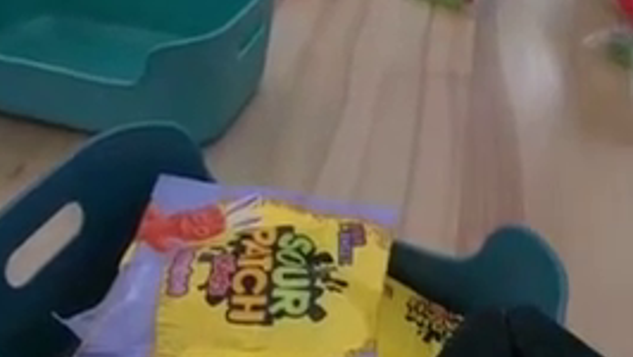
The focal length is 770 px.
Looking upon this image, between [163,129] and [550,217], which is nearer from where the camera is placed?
[163,129]

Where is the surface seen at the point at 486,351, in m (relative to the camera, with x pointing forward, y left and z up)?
(0.087, -0.020, -0.020)

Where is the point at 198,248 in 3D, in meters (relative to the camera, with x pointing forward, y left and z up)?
(0.224, 0.033, -0.020)

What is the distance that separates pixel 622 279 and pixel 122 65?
0.843 feet

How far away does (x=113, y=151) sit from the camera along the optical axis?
10.00 inches

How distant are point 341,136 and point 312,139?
0.013 metres

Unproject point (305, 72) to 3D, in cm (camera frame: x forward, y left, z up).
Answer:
(40.5, 0.4, 5.4)

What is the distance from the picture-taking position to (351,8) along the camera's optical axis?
46.3 cm

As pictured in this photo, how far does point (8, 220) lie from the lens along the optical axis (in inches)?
8.72

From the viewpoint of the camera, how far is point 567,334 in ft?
0.297

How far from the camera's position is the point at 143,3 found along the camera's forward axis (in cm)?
41.0

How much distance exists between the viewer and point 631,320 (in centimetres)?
27.4

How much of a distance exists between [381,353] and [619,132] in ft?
0.749

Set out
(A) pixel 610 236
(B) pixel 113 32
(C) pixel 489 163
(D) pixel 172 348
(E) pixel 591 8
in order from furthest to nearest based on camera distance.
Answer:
(E) pixel 591 8 → (B) pixel 113 32 → (C) pixel 489 163 → (A) pixel 610 236 → (D) pixel 172 348

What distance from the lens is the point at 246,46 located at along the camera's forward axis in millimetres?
339

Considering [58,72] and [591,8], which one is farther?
[591,8]

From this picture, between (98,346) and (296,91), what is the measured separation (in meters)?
0.209

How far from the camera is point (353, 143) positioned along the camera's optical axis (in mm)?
357

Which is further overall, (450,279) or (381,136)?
(381,136)

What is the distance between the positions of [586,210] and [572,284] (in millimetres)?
47

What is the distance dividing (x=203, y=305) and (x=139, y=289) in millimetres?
21

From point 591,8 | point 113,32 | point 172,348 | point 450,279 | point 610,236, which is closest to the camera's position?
point 172,348

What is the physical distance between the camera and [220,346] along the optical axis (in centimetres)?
19.8
